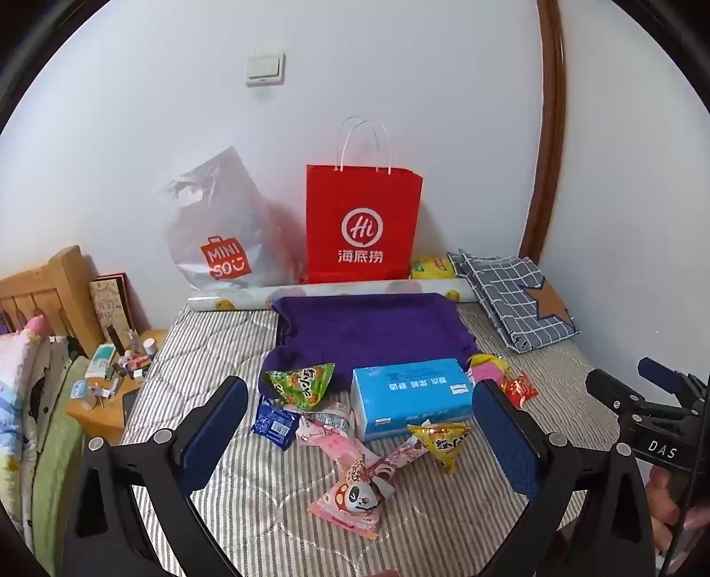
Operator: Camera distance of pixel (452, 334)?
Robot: 48.9cm
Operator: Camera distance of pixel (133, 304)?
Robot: 64.7cm
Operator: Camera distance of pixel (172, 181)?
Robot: 36.1cm
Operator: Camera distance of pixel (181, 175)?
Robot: 35.0cm
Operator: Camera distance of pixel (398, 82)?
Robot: 48.7cm
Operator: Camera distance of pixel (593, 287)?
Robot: 53.2cm
